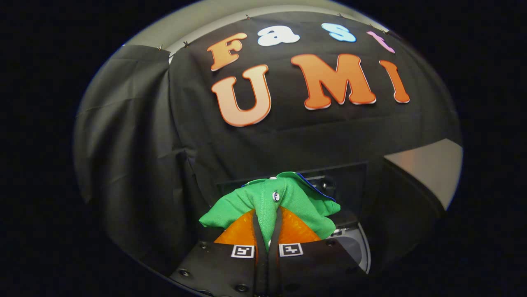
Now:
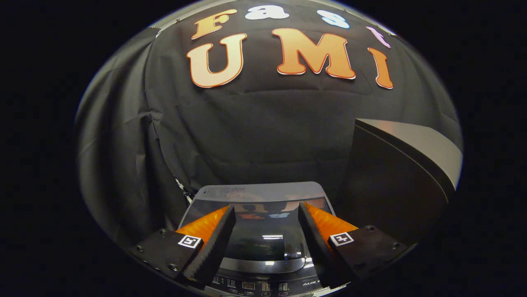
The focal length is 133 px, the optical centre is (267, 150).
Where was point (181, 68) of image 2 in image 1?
[208, 103]
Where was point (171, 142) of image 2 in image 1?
[207, 178]
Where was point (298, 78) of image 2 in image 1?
[325, 112]
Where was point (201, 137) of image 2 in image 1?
[239, 173]
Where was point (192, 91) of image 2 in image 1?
[224, 129]
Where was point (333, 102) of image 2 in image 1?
[359, 130]
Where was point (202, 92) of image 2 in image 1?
[234, 130]
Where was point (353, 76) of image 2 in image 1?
[374, 99]
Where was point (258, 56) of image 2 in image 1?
[283, 90]
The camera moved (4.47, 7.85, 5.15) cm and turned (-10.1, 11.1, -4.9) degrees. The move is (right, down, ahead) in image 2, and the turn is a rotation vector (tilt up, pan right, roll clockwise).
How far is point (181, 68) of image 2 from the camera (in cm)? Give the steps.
In image 1: (208, 103)
Lens distortion: too large to triangulate
Depth ≈ 45.1 cm
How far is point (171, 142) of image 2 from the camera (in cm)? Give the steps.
In image 1: (207, 178)
Lens distortion: too large to triangulate
Depth ≈ 60.3 cm
